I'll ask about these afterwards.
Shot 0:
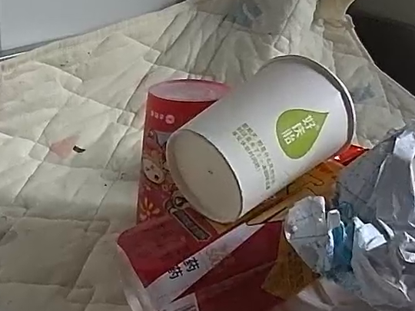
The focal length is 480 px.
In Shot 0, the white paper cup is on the right.
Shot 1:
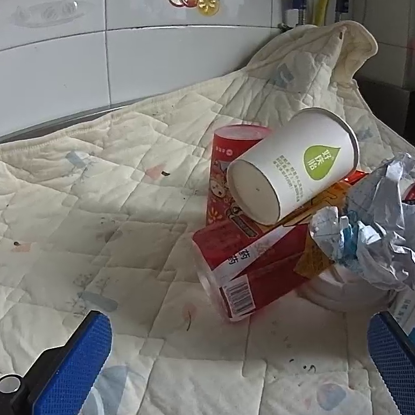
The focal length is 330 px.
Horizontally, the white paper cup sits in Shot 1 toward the right.
